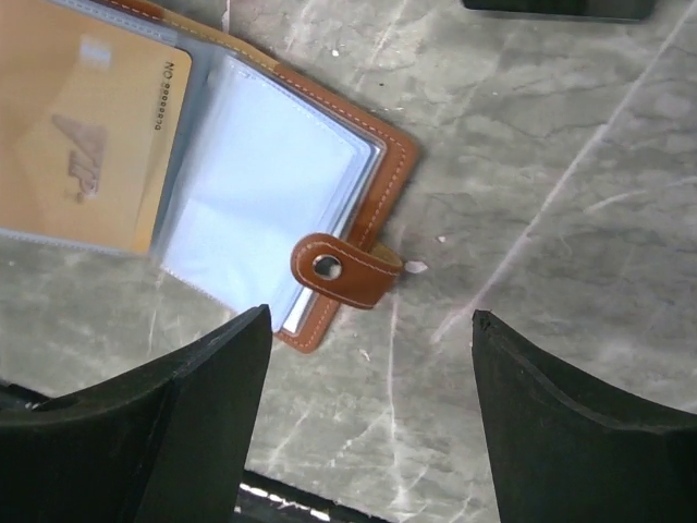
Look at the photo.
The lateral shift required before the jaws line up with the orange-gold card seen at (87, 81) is 0.092 metres left.
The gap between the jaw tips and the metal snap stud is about 0.026 metres.
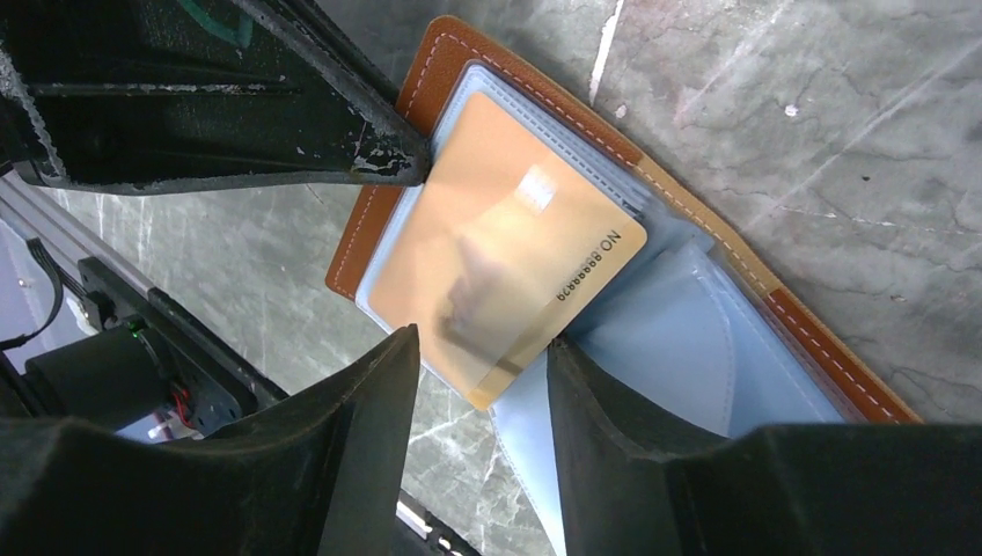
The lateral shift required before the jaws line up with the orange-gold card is 0.010 metres right.
